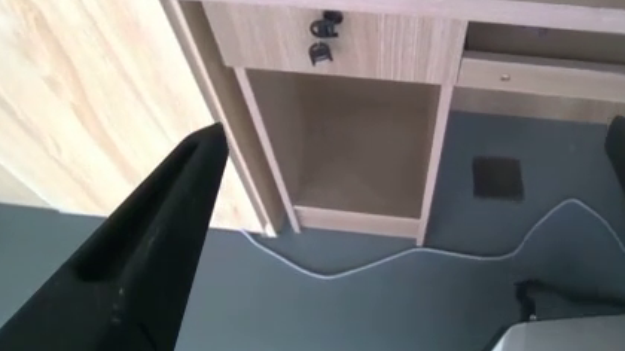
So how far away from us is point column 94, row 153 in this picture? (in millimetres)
886 millimetres
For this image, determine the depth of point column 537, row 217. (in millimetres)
1109 millimetres
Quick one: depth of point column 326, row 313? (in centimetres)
106.6 centimetres
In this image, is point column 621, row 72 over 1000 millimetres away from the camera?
no
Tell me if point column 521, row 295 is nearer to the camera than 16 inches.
no
